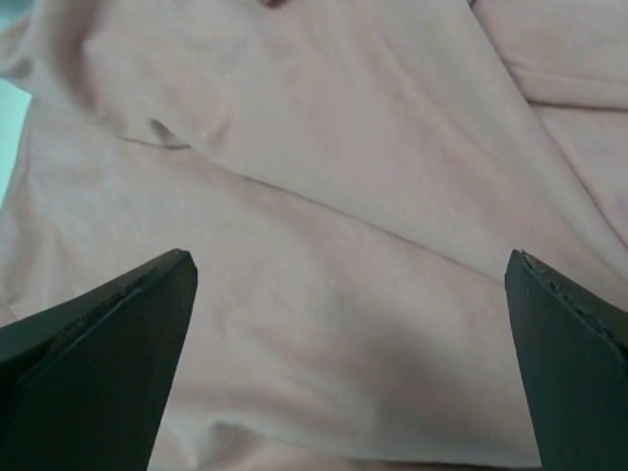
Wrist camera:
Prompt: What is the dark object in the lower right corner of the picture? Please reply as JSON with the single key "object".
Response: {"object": "gripper finger"}

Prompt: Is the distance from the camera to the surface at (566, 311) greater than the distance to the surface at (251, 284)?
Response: No.

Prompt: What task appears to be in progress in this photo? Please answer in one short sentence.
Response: The gripper appears to be handling or preparing to handle a piece of fabric.

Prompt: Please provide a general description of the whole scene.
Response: A dusty-pink piece of fabric, loosely folded and wrinkled, fills most of the view. Two dark gripper fingers extend into the picture from the lower left and lower right corners. A small area of a pale, greenish surface is visible at the left edge.

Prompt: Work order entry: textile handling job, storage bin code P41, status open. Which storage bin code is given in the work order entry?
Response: Bin code P41

